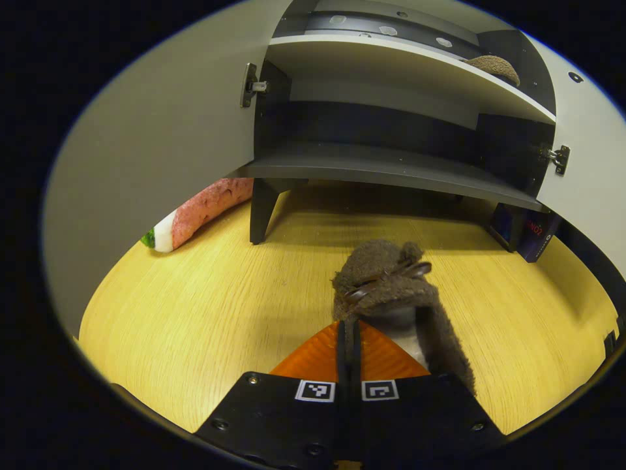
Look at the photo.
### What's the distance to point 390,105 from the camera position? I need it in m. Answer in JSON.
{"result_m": 0.363}

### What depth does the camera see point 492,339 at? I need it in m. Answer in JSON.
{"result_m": 0.135}

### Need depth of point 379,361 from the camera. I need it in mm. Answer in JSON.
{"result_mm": 83}

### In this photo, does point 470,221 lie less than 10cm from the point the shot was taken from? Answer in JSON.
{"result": false}

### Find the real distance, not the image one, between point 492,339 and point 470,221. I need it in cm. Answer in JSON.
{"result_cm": 31.4}

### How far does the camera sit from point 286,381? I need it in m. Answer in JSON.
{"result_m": 0.065}

